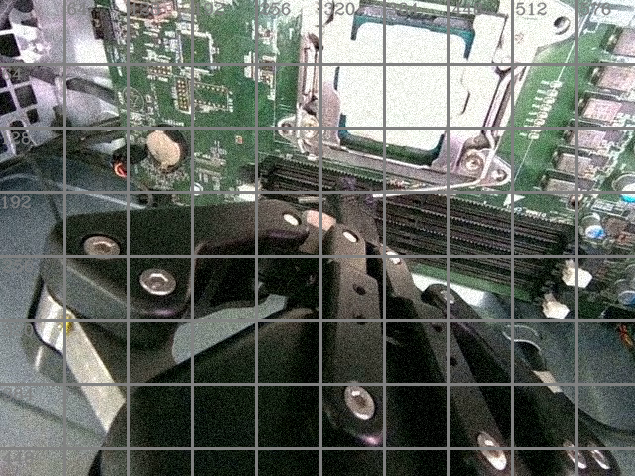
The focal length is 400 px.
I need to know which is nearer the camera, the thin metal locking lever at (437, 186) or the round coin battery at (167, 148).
the thin metal locking lever
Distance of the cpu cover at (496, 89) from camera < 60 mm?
no
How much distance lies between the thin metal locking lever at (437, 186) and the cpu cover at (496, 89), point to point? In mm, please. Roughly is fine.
approximately 46 mm
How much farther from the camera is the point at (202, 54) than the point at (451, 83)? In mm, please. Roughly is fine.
approximately 31 mm
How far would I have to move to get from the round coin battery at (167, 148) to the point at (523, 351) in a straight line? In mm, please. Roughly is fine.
approximately 197 mm
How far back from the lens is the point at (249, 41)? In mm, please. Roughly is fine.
approximately 164 mm
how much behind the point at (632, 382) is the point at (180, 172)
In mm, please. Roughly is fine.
approximately 56 mm
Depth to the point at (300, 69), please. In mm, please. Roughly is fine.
approximately 160 mm
